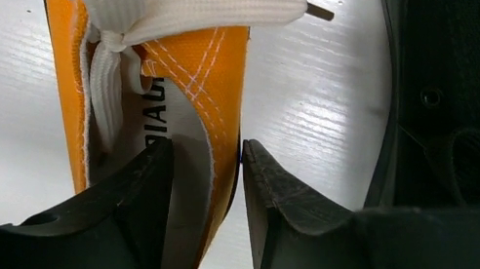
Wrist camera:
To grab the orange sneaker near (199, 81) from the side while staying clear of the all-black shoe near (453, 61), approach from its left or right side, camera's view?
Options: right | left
left

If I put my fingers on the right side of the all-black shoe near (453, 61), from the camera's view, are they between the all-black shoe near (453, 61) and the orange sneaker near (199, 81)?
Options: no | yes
no

